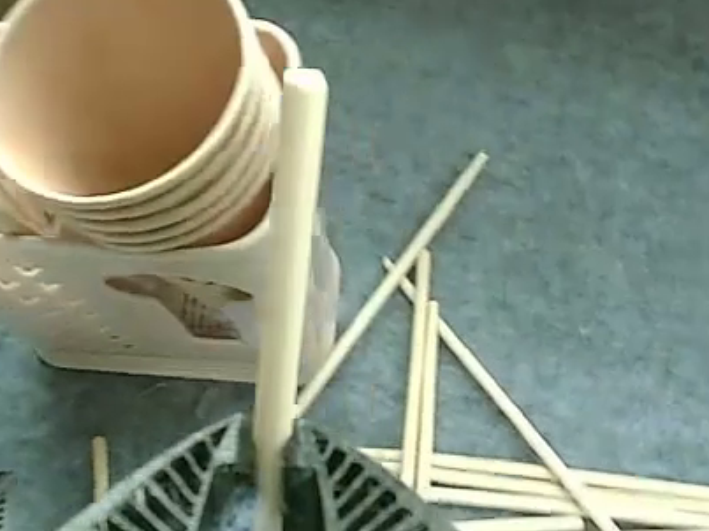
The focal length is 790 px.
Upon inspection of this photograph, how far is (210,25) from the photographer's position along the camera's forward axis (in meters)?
0.220

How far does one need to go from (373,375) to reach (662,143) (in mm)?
179

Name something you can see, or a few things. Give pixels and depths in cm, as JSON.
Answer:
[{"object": "basket", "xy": [88, 319], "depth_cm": 29.2}]

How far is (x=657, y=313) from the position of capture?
0.359m

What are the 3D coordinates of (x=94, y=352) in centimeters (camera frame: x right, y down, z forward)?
(-11.6, 3.9, 34.6)

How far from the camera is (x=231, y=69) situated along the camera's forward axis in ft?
0.753

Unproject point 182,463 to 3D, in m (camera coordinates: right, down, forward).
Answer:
(-0.025, 0.029, 0.115)

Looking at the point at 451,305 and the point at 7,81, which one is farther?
the point at 451,305

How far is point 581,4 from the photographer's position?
1.389ft

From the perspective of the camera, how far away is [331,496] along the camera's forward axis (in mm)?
108

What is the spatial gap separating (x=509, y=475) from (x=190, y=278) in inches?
6.75

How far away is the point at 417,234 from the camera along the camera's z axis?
379 mm

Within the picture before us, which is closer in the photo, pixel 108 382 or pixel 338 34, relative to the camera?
pixel 108 382

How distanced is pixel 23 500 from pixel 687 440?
0.286 meters

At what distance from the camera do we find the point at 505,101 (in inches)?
15.93

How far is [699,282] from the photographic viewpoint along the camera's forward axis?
36.4cm

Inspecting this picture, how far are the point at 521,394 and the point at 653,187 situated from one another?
12.0cm

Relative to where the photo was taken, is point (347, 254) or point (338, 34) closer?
point (347, 254)
